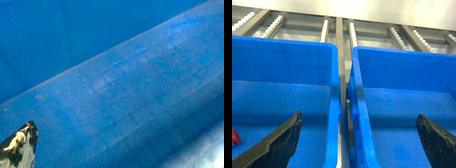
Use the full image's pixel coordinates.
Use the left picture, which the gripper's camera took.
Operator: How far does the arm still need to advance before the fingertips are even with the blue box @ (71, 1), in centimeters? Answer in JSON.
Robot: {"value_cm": 14.3}
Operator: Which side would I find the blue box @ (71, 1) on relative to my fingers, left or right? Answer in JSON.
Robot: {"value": "left"}
